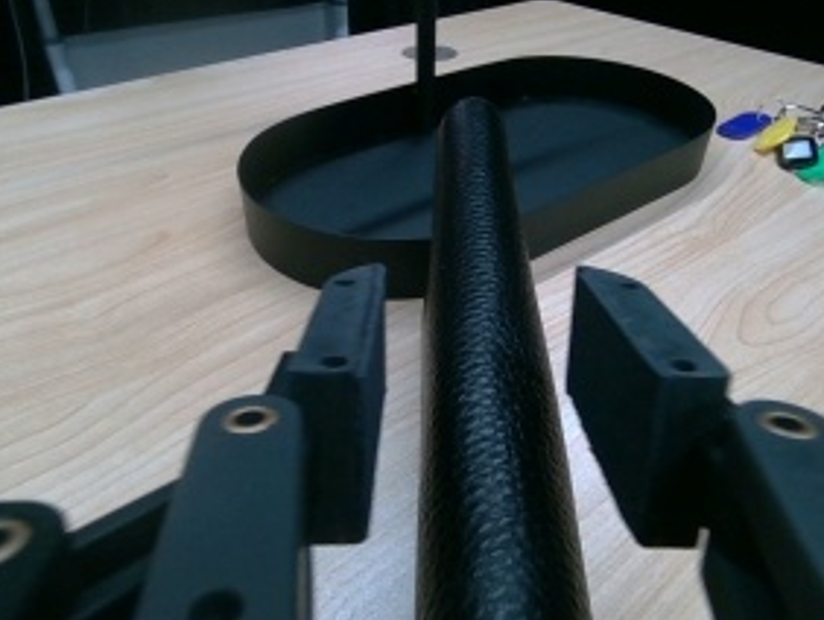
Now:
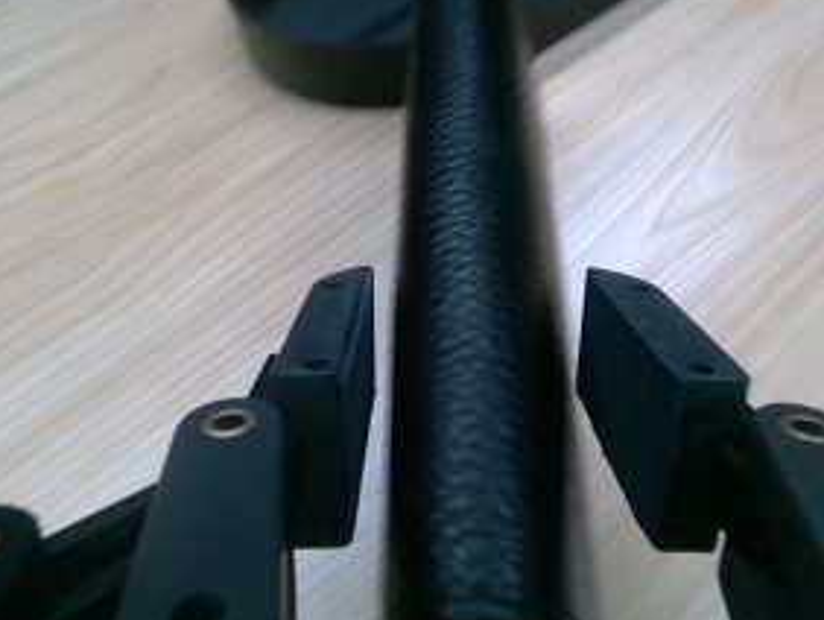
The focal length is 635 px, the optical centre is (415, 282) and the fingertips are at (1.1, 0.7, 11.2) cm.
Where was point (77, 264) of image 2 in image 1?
[43, 414]
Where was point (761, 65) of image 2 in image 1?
[711, 300]
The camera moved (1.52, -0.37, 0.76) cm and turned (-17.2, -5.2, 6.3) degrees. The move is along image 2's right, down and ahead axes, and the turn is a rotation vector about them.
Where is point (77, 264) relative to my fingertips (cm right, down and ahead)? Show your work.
Same point in image 1: (43, 414)
Lens distortion: small
Corrected for the turn = (43, 414) rotated by (17.2, 5.2, -6.3) degrees = (130, 254)
Disparity in x = 130 - 77 = 53 px
Pixels from centre = 130 - 415 = -285 px
Depth = (focal length · move right - pixels from centre · move ahead) / disparity = (635 · 1.52 - (-285) · 0.76) / 53 = (965.2 - (-216.6)) / 53 = 1181.8 / 53 = 22.3 cm
Right of the camera = (x - centre x) · depth / focal length = (77 - 415) · 22.3 / 635 = -11.9 cm
Down from the camera = (y - centre y) · depth / focal length = (264 - 282) · 22.3 / 635 = -0.6 cm
From the fingertips = (right, down, depth) - fingertips = (-11.9, -0.6, 22.3) - (1.1, 0.7, 11.2) = (-13.0, -1.3, 11.1) cm
Would closing now pinch that exact spot? no
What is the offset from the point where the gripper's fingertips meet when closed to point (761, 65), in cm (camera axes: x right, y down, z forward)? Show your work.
Same point in image 1: (711, 300)
Lens distortion: small
Corrected for the turn = (711, 300) rotated by (17.2, 5.2, -6.3) degrees = (790, 61)
Disparity in x = 790 - 761 = 29 px
Pixels from centre = 790 - 415 = 375 px
Depth = (focal length · move right - pixels from centre · move ahead) / disparity = (635 · 1.52 - 375 · 0.76) / 29 = (965.2 - 285) / 29 = 680.2 / 29 = 23.5 cm
Right of the camera ≈ 13.0 cm
Down from the camera ≈ -8.1 cm
From the fingertips = (right, down, depth) - fingertips = (13.0, -8.1, 23.5) - (1.1, 0.7, 11.2) = (11.9, -8.8, 12.3) cm
Would closing now pinch that exact spot? no
